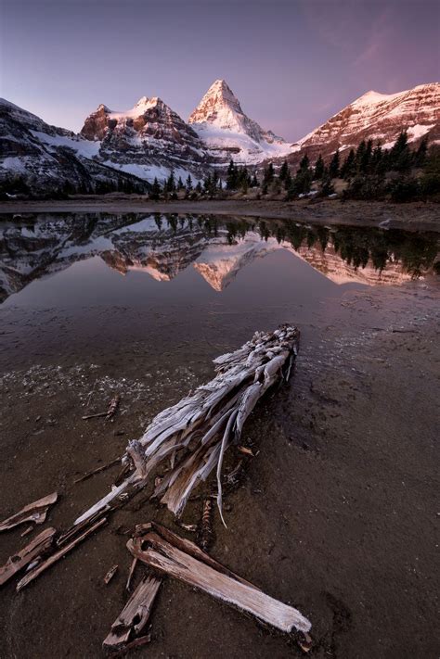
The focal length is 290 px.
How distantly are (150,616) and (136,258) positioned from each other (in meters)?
19.1

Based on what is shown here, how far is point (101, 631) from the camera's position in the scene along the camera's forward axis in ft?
9.82

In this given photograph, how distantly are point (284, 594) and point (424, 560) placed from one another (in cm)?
185

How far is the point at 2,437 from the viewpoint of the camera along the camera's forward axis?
5.30m

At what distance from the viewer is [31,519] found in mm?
3908

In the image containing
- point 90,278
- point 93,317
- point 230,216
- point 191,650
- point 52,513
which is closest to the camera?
point 191,650

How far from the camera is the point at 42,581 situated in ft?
10.9

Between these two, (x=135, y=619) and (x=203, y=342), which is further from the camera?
(x=203, y=342)

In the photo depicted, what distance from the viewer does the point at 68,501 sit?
13.8 feet

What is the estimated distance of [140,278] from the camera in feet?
50.8

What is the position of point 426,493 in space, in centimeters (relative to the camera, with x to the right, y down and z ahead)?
(315, 251, 439)

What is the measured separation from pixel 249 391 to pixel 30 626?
3991 mm

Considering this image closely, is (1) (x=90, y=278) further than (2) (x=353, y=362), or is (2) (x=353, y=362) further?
(1) (x=90, y=278)

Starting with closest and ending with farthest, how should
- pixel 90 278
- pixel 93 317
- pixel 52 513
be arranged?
pixel 52 513
pixel 93 317
pixel 90 278

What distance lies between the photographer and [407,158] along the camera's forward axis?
6906 centimetres

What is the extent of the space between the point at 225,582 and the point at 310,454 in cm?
251

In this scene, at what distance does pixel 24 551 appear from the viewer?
3.54 meters

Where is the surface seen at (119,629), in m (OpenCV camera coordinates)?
(-1.02, 3.05, 2.92)

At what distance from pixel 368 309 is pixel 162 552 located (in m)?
11.1

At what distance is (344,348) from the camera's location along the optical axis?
8.69m

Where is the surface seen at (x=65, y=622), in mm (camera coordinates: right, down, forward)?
(-1644, 3120, 3059)

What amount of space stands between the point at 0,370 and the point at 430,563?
30.1 feet

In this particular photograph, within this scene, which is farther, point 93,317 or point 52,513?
point 93,317
